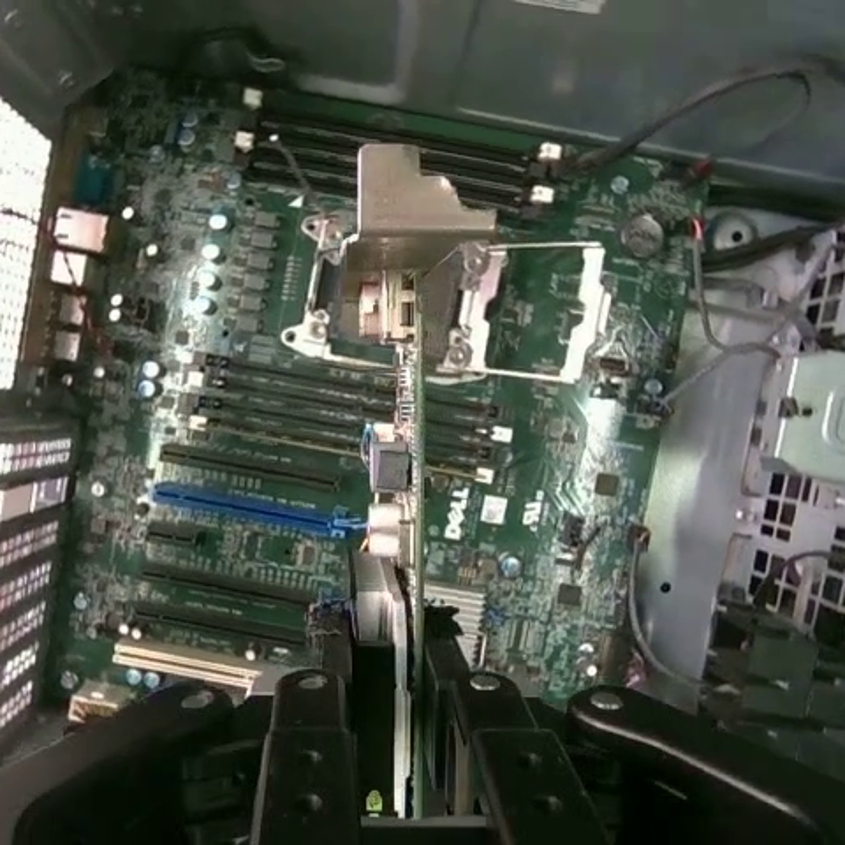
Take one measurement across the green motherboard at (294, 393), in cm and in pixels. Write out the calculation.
True size ≈ 29.2 cm
Edge pixels: (77, 380), (660, 417)
Size in pixels = √((660 − 77)² + (417 − 380)²) = 584 px
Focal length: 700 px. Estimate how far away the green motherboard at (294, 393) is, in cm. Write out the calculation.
Distance from the camera = focal length × true size / size in pixels = 700 × 29.2 / 584 = 35.0 cm
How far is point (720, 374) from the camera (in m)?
0.36
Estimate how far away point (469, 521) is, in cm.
34.8
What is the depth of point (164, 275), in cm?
34.6
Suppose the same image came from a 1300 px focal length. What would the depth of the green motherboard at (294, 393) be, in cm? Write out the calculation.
Distance from the camera = focal length × true size / size in pixels = 1300 × 29.2 / 584 = 65.0 cm
